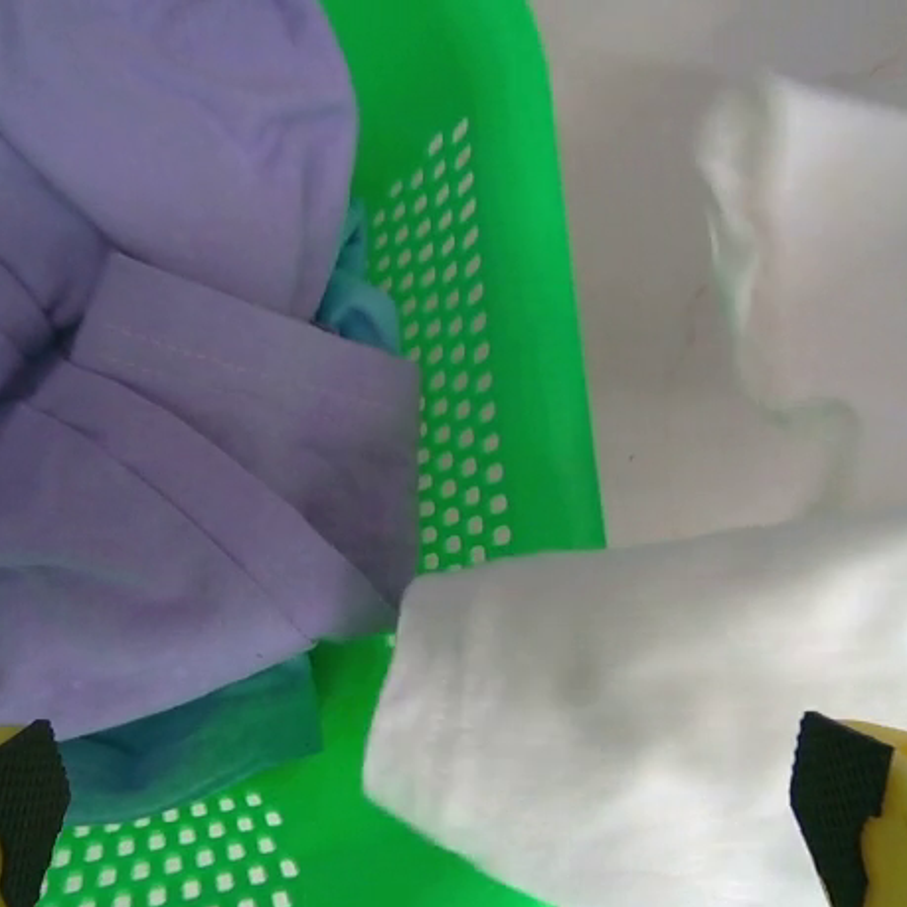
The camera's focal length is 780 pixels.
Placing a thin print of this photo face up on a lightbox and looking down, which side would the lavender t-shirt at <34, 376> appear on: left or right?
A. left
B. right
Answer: A
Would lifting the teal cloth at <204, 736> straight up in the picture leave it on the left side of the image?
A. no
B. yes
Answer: B
